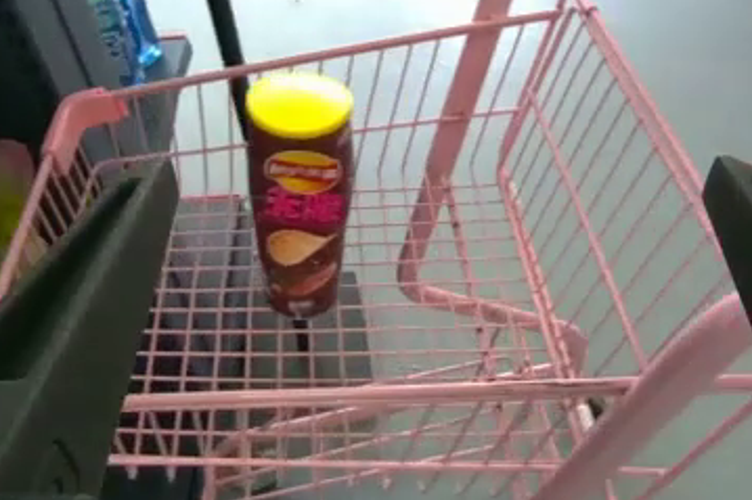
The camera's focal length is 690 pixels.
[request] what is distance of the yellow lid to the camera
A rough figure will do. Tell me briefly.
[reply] The estimated depth of the yellow lid from the camera is 438 mm.
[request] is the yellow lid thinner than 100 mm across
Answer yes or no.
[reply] yes
